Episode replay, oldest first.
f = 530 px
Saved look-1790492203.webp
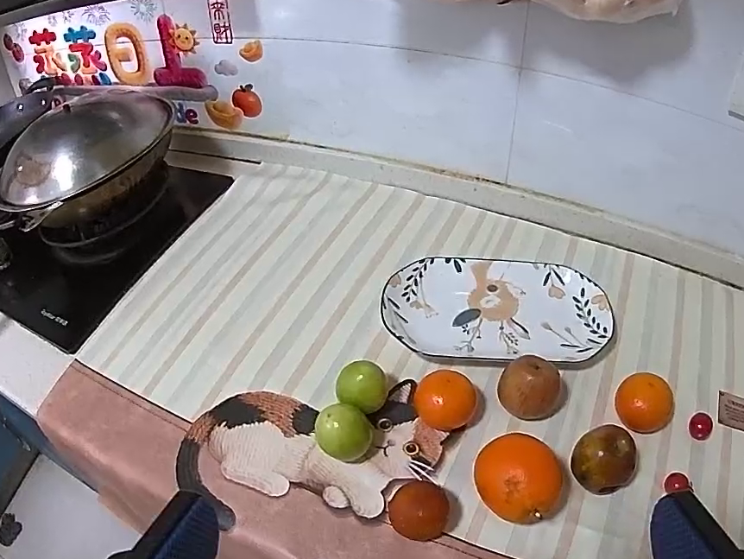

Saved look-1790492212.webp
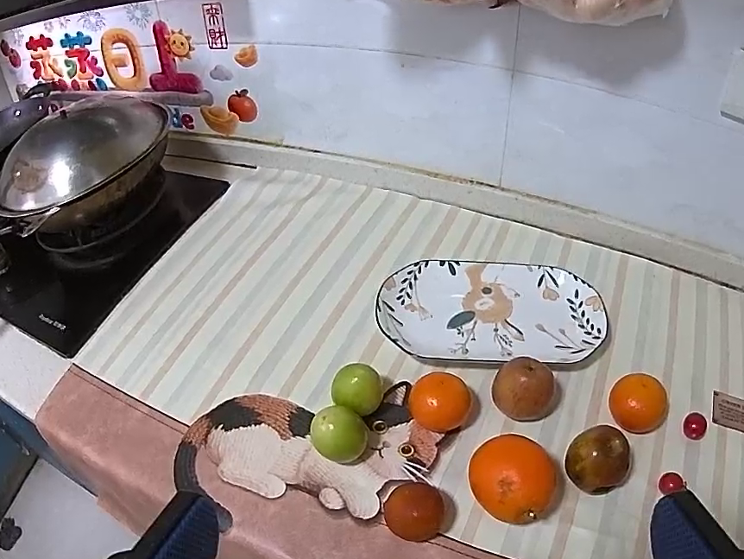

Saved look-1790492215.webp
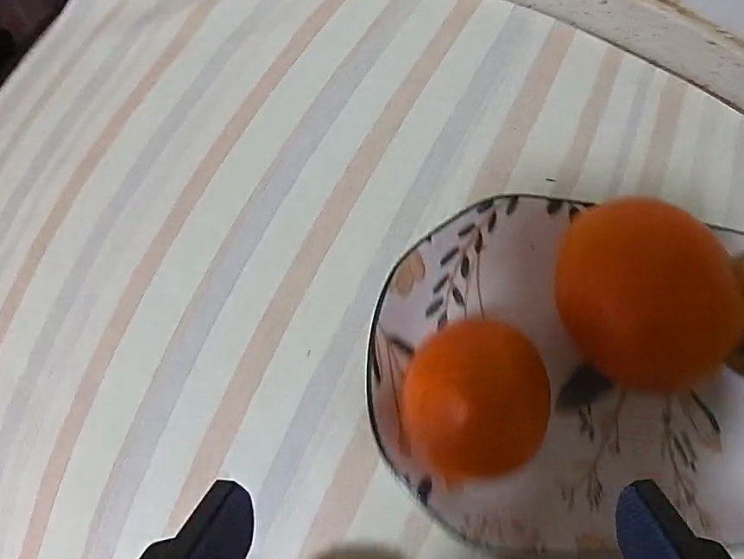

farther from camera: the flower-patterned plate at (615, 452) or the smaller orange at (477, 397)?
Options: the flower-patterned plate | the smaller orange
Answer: the flower-patterned plate
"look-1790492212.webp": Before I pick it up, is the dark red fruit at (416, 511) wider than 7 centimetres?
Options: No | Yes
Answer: No
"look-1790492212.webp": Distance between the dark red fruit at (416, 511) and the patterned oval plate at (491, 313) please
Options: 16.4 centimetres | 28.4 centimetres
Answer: 28.4 centimetres
